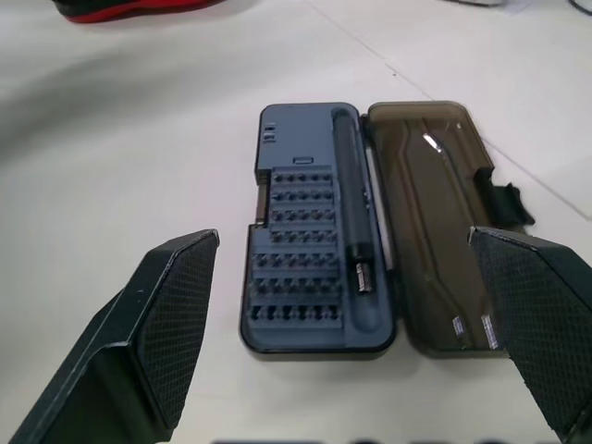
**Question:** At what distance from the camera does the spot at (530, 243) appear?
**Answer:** 7.8 cm

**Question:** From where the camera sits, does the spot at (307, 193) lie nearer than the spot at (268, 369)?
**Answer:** no

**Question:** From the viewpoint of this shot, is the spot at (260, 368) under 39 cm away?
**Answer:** yes

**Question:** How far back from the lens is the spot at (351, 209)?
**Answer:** 22.1 cm

